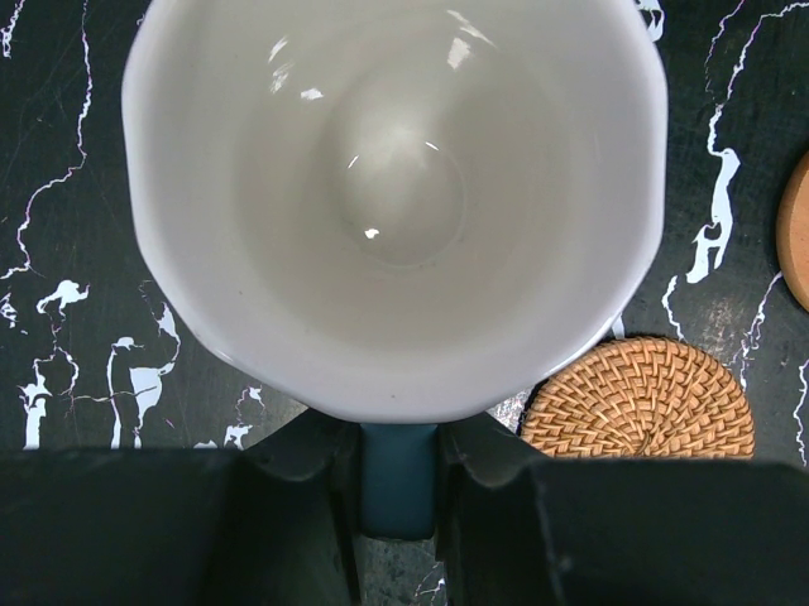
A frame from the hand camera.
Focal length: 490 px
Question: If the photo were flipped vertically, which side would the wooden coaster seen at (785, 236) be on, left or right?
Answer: Right.

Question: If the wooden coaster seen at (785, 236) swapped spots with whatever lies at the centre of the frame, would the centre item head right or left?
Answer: Right.

